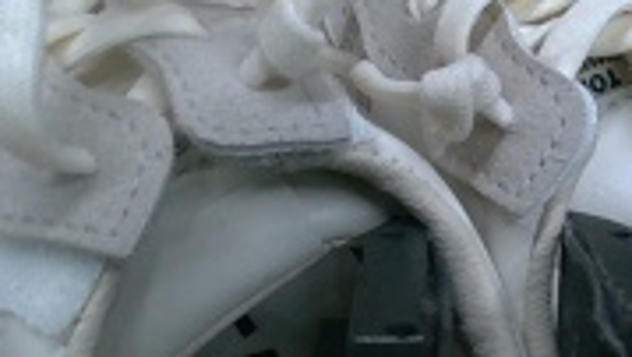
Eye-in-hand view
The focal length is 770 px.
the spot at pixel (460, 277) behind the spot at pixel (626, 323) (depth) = 0.02 m
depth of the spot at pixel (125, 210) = 0.08 m
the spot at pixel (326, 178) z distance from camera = 0.10 m
